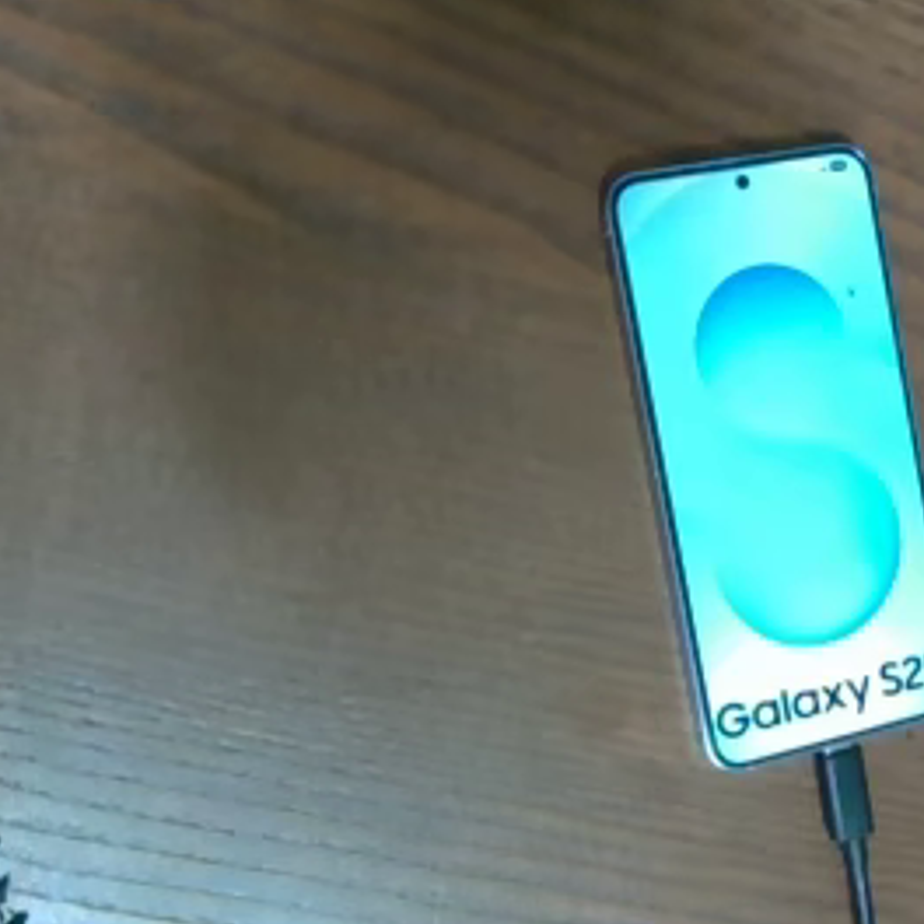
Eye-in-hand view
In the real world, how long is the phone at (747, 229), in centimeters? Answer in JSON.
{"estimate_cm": 14.5}
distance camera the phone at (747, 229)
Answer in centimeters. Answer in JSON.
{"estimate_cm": 27.4}
